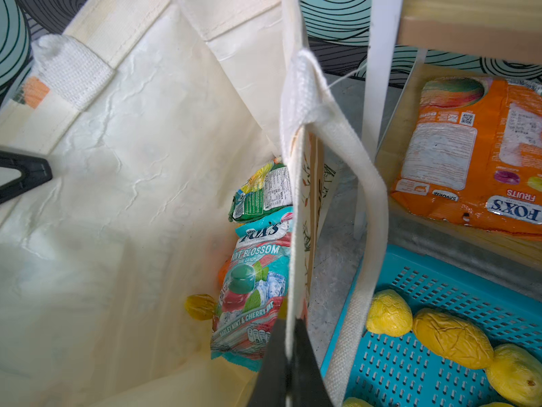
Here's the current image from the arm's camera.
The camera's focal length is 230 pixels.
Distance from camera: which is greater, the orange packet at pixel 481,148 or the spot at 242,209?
the spot at 242,209

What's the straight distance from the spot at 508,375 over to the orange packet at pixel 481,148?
around 0.238 metres

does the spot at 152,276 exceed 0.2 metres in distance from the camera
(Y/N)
Y

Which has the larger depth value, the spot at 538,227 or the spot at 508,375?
the spot at 508,375

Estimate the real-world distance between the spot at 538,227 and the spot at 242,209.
around 0.299 metres

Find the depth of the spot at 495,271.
around 0.310 metres

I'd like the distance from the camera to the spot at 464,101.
around 0.213 metres

